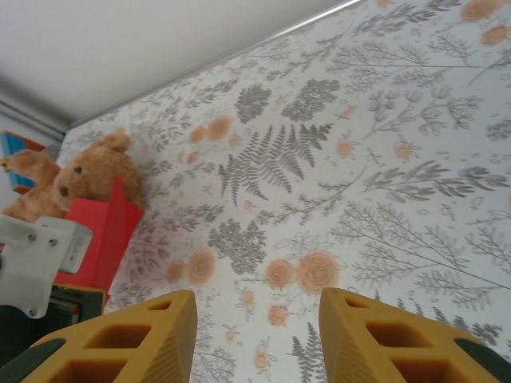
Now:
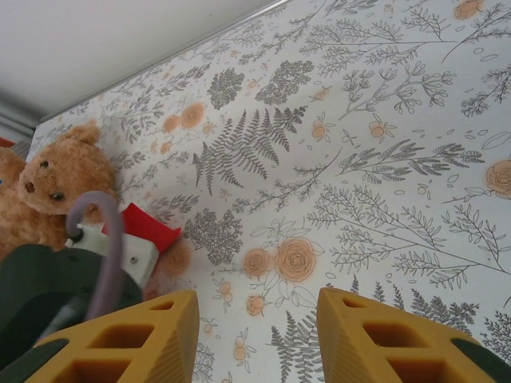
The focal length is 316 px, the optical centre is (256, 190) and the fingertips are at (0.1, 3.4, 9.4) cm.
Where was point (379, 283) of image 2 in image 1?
[401, 300]
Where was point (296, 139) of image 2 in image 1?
[321, 155]
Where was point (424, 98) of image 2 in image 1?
[449, 121]
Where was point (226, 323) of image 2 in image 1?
[248, 331]
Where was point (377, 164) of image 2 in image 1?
[401, 184]
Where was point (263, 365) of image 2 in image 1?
[283, 374]
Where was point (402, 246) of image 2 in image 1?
[424, 265]
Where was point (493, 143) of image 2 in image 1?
out of view
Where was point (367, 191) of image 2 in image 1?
[391, 209]
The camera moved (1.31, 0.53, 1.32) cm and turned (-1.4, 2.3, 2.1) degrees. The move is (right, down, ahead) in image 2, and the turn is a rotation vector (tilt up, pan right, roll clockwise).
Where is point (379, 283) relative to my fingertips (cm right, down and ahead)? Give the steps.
Same point in image 1: (401, 300)
Lens distortion: small
With the camera's turn undone = (401, 300) rotated by (1.4, -2.3, -2.1) degrees = (389, 285)
Disparity in x = 389 - 379 = 10 px
Pixels from centre = 389 - 256 = 133 px
Depth = (focal length * move right - pixels from centre * move ahead) / disparity = (316 * 1.31 - 133 * 1.32) / 10 = (413.96 - 175.56) / 10 = 238.4 / 10 = 23.8 cm
Right of the camera ≈ 9.4 cm
Down from the camera ≈ 7.1 cm
From the fingertips = (right, down, depth) - fingertips = (9.4, 7.1, 23.8) - (0.1, 3.4, 9.4) = (9.3, 3.7, 14.4) cm
Between the fingers? no
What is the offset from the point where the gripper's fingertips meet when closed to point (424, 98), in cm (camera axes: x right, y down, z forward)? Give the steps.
Same point in image 1: (449, 121)
Lens distortion: small
With the camera's turn undone = (449, 121) rotated by (1.4, -2.3, -2.1) degrees = (430, 108)
Disparity in y = 108 - 98 = 10 px
Pixels from centre = 108 - 190 = -82 px
Depth = (focal length * move down - pixels from centre * move ahead) / disparity = (316 * 0.53 - (-82) * 1.32) / 10 = (167.48 - (-108.24)) / 10 = 275.72 / 10 = 27.6 cm
Right of the camera ≈ 14.9 cm
Down from the camera ≈ -8.1 cm
From the fingertips = (right, down, depth) - fingertips = (14.9, -8.1, 27.6) - (0.1, 3.4, 9.4) = (14.8, -11.5, 18.2) cm
Between the fingers? no
